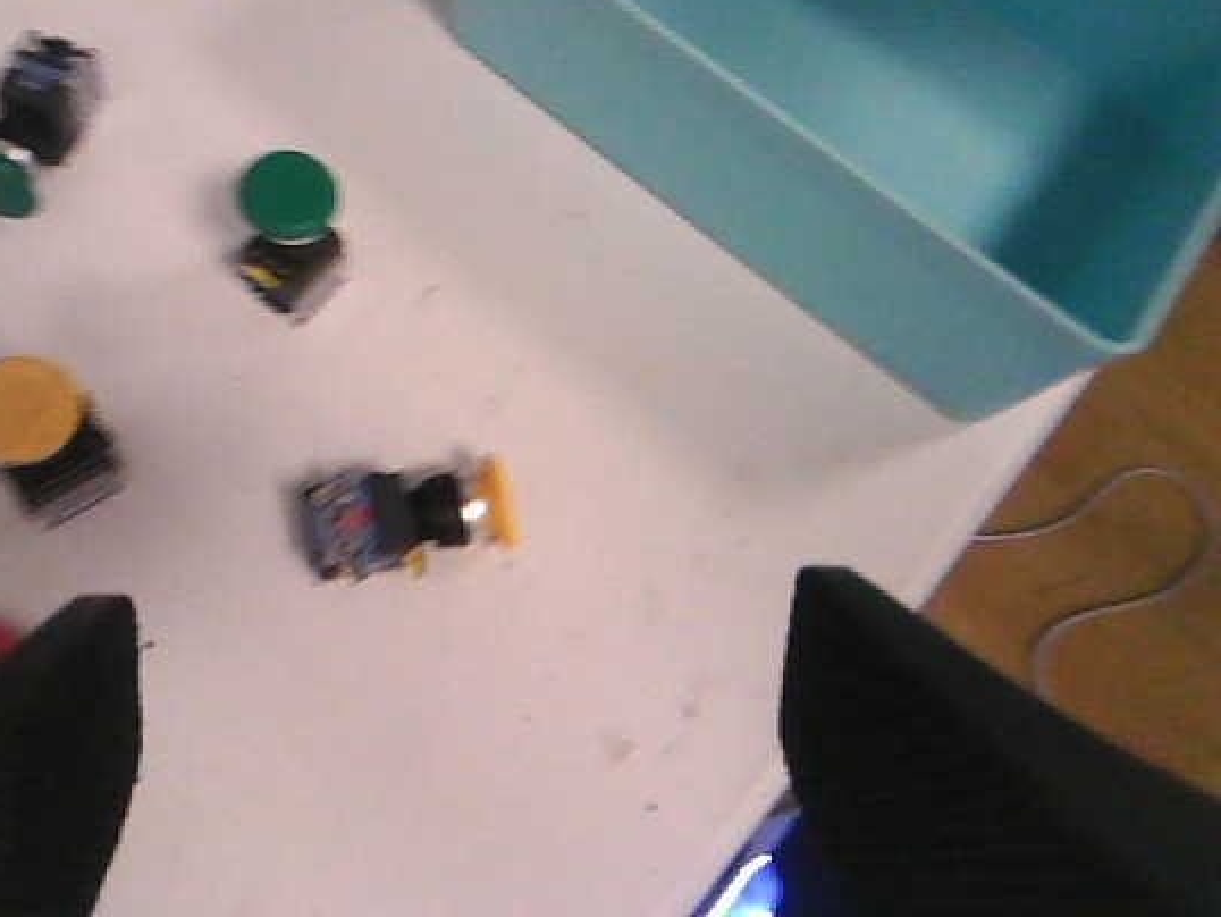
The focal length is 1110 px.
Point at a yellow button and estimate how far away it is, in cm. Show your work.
Pixel: (23, 405)
Endpoints: (22, 357), (22, 464)
Span in the image = 464 - 357 = 107 px
Physical span ≈ 3.5 cm
Depth = focal length * physical span / span in the image = 1110 * 3.5 / 107 = 36.3 cm
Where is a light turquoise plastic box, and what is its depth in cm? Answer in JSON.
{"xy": [911, 60], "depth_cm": 55.0}
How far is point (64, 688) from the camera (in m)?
0.09
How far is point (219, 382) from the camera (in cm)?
44.5
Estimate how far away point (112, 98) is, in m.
0.49
